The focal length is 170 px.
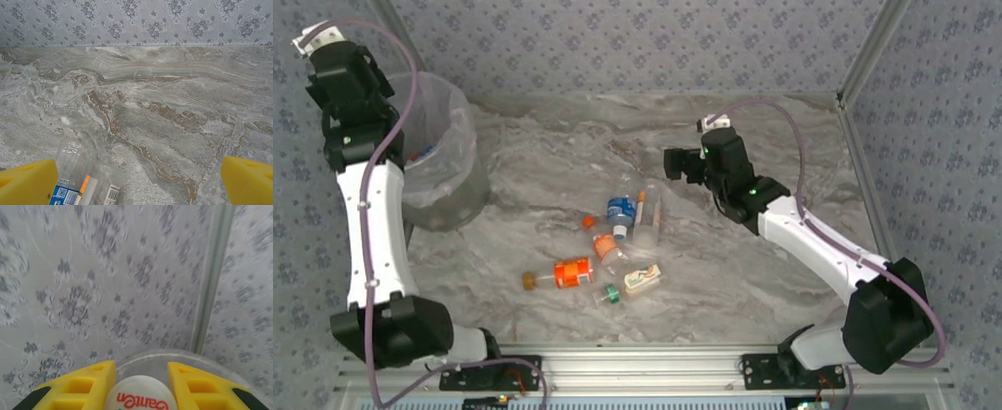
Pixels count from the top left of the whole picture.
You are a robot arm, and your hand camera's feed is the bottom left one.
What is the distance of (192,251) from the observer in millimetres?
341

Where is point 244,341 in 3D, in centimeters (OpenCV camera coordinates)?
(30.0, 9.5, 47.1)

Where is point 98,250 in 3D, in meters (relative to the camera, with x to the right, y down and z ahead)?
(-0.044, -0.063, 0.182)

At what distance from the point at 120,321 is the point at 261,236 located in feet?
1.098

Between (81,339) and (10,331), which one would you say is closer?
(10,331)

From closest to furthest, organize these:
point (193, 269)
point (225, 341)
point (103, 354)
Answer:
point (103, 354) → point (193, 269) → point (225, 341)

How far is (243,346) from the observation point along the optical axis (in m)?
0.481

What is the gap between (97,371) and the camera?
77 millimetres

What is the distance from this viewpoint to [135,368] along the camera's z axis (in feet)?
0.967

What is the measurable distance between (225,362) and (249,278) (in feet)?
0.984

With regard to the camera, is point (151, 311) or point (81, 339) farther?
point (151, 311)

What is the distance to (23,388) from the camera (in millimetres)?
175

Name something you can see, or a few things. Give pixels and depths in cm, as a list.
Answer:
- bottle [140,397]: 7.0 cm

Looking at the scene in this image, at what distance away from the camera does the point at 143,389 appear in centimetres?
7.3

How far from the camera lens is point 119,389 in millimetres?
73

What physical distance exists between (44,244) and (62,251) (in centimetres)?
1.7

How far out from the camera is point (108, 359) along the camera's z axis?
26.6 cm

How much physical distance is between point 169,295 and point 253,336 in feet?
0.954
